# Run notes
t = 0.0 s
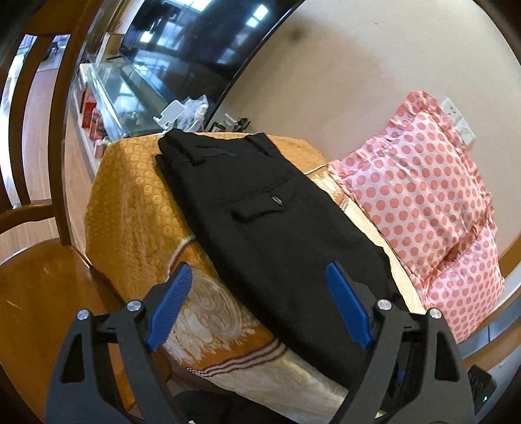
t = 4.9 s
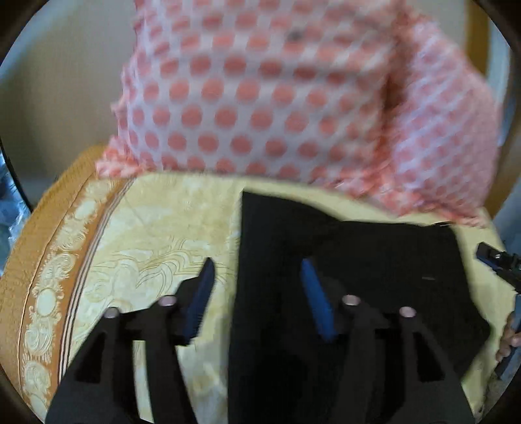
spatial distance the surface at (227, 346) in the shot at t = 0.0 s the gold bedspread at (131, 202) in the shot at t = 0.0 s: 156 millimetres
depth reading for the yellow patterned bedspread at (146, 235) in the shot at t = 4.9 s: 201 millimetres
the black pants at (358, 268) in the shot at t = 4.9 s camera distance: 169 millimetres
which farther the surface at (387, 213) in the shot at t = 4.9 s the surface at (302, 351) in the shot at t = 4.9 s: The surface at (387, 213) in the shot at t = 4.9 s
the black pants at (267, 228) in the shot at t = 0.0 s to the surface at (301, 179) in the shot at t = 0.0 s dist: 128 millimetres
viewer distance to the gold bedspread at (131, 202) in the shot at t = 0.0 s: 160 millimetres
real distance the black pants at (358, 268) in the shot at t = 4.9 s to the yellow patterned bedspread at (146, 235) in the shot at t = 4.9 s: 225 millimetres
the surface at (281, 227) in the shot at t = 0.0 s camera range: 176 millimetres
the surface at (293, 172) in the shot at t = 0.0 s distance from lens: 268 millimetres
